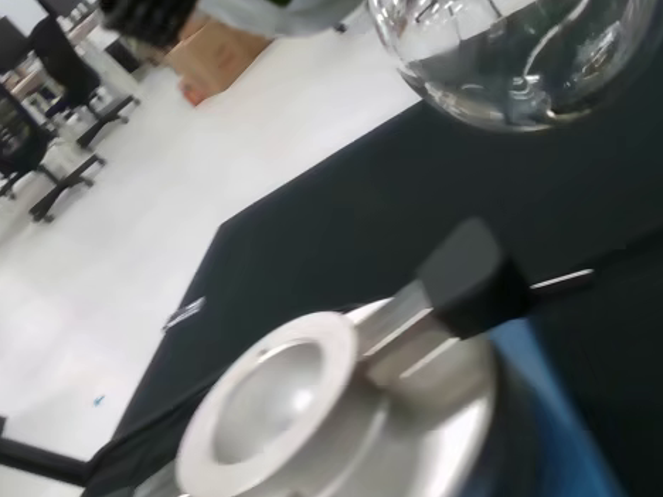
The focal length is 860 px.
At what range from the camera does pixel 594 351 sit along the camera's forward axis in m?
0.385

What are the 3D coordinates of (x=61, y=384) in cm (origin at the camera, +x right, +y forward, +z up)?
(-90.8, 298.0, -45.9)

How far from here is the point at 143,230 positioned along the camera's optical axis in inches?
148.80

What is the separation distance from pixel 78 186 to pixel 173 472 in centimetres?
538.8

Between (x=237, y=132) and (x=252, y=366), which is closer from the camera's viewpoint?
(x=252, y=366)

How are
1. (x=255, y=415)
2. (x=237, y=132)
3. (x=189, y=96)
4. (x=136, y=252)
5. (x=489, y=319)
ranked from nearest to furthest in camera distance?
1. (x=489, y=319)
2. (x=255, y=415)
3. (x=136, y=252)
4. (x=237, y=132)
5. (x=189, y=96)

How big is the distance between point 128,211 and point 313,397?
4.093m

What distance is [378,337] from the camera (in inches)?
10.95

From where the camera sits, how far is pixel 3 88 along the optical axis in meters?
5.288

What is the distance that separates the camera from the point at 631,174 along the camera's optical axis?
0.466 m

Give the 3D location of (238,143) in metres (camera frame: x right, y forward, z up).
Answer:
(-0.415, 3.876, 0.471)

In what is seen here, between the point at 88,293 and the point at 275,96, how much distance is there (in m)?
1.292

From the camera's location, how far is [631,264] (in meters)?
0.412

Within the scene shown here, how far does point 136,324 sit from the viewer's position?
2934mm

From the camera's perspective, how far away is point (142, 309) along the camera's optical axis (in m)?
3.024

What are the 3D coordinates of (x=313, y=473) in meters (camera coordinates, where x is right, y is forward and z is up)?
(-0.005, 0.259, -0.067)

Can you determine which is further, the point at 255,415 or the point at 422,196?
the point at 422,196

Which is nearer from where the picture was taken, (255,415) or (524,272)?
(255,415)

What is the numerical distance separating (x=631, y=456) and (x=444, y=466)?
4.52 inches

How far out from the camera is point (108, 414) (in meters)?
2.526

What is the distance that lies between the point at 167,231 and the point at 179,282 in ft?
1.929

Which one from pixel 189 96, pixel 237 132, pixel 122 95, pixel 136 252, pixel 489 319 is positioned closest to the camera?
pixel 489 319

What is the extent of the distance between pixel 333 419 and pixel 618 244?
228 millimetres
